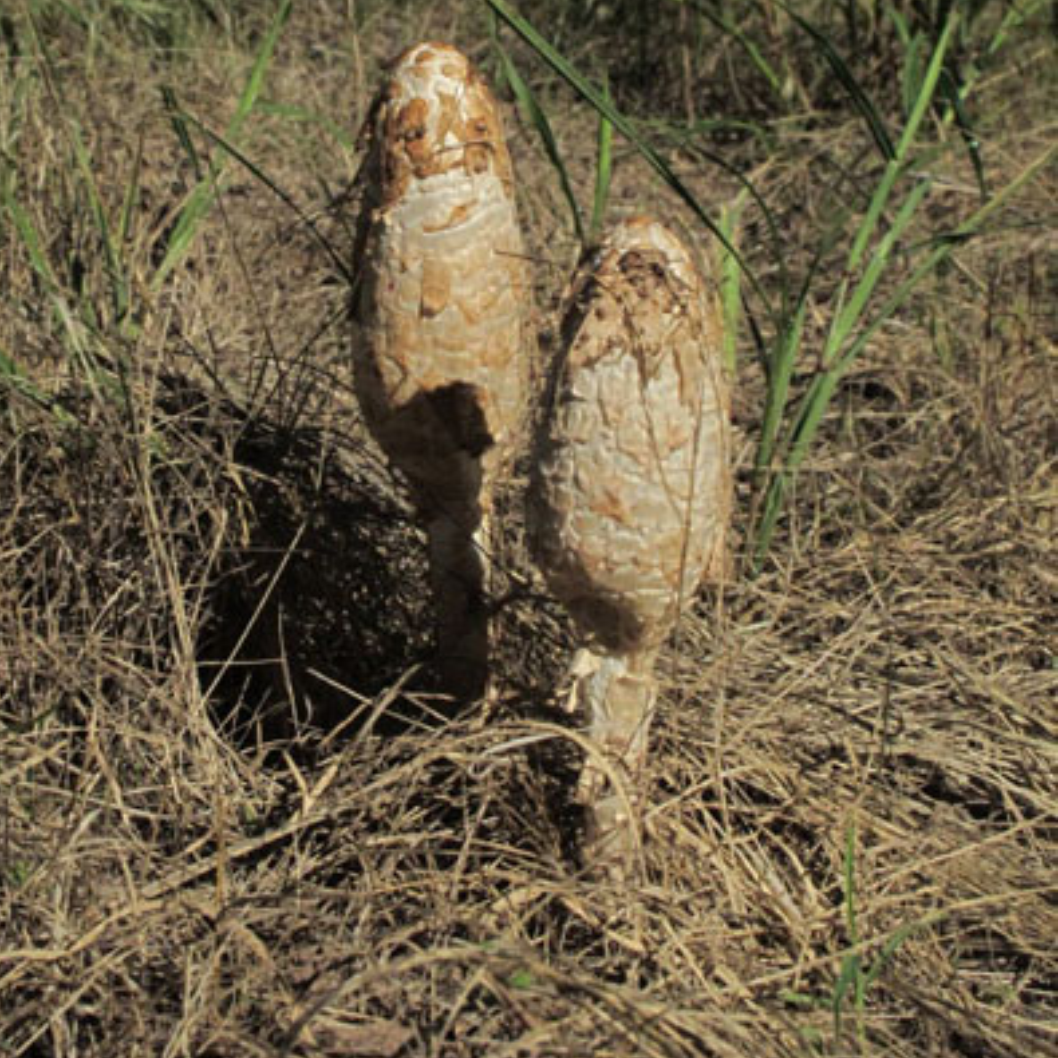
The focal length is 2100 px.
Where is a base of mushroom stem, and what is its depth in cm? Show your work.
Pixel: (617, 748)
Endpoints: (612, 861), (614, 654)
Span in pixels = sqrt((614 - 612)^2 + (861 - 654)^2) = 207 px
True span ≈ 4.2 cm
Depth = focal length * true span / span in pixels = 2100 * 4.2 / 207 = 42.6 cm
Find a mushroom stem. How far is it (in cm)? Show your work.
Pixel: (459, 606)
Endpoints: (454, 520), (467, 700)
Span in pixels = sqrt((467 - 454)^2 + (700 - 520)^2) = 180 px
True span ≈ 4.1 cm
Depth = focal length * true span / span in pixels = 2100 * 4.1 / 180 = 47.8 cm
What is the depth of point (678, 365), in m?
0.390
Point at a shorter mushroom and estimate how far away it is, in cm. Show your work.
Pixel: (630, 483)
Endpoints: (603, 858), (646, 220)
Span in pixels = sqrt((646 - 603)^2 + (858 - 220)^2) = 639 px
True span ≈ 12.0 cm
Depth = focal length * true span / span in pixels = 2100 * 12.0 / 639 = 39.4 cm
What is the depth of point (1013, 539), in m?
0.541
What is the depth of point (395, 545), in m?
0.539
